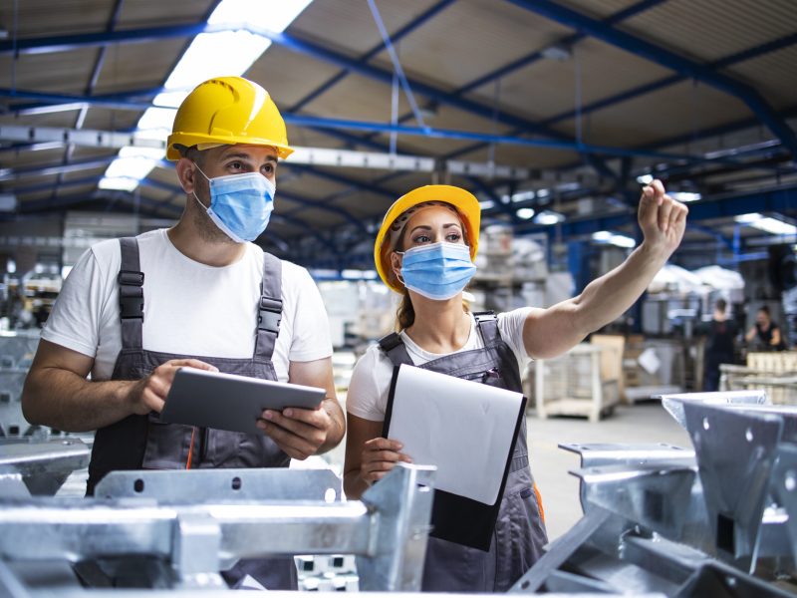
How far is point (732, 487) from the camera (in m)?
1.073
